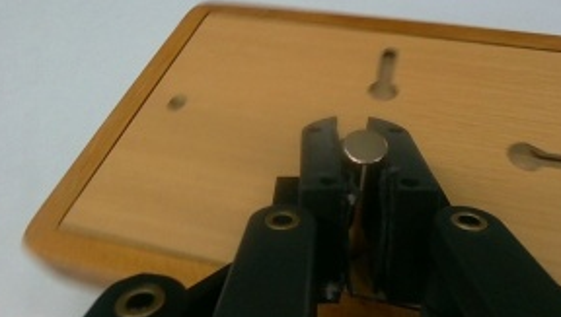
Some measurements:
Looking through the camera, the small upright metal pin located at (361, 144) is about eighty-seven millimetres away.
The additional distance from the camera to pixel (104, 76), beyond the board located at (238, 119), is fifty-eight millimetres.
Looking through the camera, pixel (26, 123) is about one hundred eighty-six millimetres away.
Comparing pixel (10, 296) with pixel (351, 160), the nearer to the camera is pixel (351, 160).
